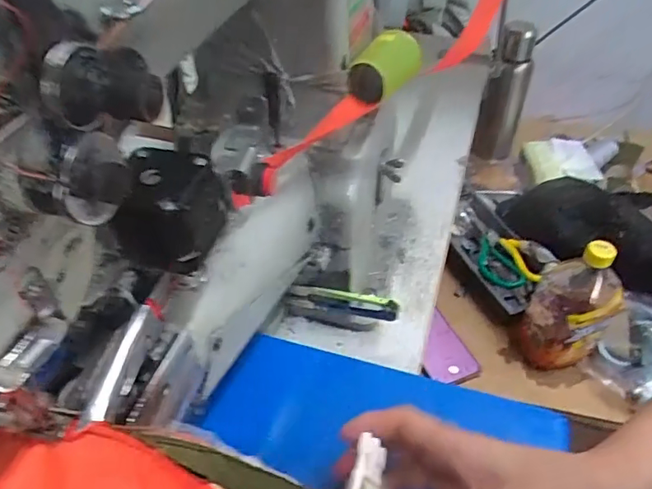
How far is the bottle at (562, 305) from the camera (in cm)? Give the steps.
Edge pixels: (610, 243), (530, 366)
True size ≈ 20.0 cm
Size in the image = sqrt((610 - 530)^2 + (366 - 243)^2) = 147 px
Focal length ≈ 530 px
Depth = focal length * true size / size in the image = 530 * 20.0 / 147 = 72.1 cm
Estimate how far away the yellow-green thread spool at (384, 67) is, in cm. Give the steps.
Edge pixels: (349, 94), (415, 39)
True size ≈ 6.7 cm
Size in the image = sqrt((415 - 349)^2 + (94 - 39)^2) = 86 px
Depth = focal length * true size / size in the image = 530 * 6.7 / 86 = 41.3 cm
